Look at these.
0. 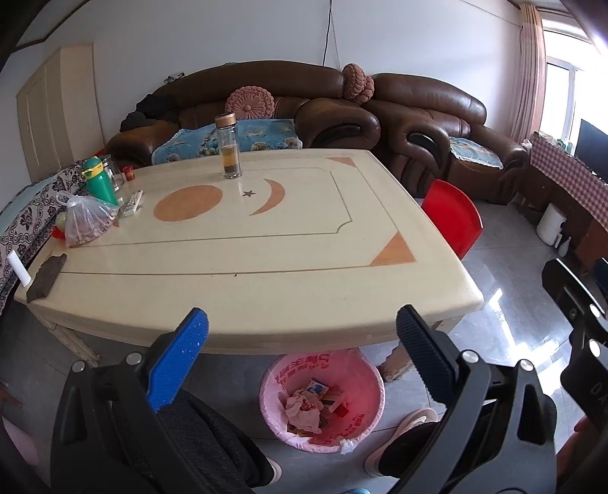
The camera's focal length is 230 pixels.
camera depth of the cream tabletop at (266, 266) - 16.0 inches.
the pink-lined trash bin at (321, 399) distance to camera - 21.9 inches.
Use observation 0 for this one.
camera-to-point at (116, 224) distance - 20.2 inches.
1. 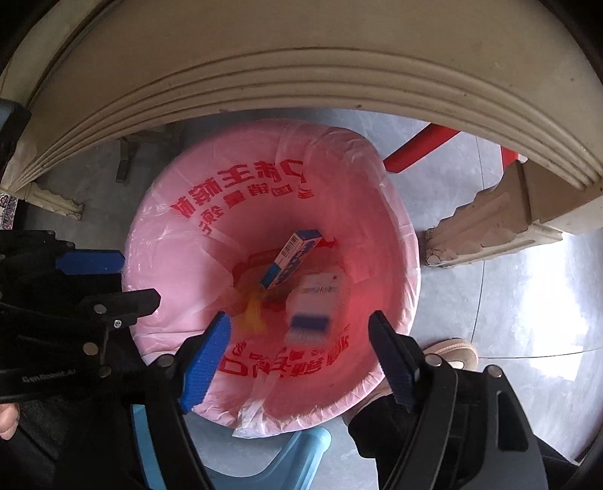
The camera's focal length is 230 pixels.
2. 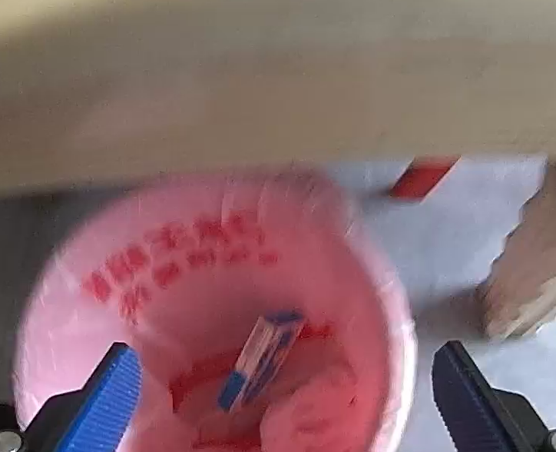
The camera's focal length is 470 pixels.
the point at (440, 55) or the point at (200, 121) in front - The point at (440, 55).
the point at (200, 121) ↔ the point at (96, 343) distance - 9.6 inches.
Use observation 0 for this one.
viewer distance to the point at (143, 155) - 46.5 inches.
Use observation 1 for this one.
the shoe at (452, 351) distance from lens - 12.1 inches.
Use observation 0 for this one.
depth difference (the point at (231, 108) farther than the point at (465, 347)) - 28.3 inches.
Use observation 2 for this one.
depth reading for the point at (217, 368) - 19.0 inches.
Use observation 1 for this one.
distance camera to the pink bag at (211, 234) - 10.8 inches.
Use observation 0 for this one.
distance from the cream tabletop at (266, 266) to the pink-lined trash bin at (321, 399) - 17.5 inches.
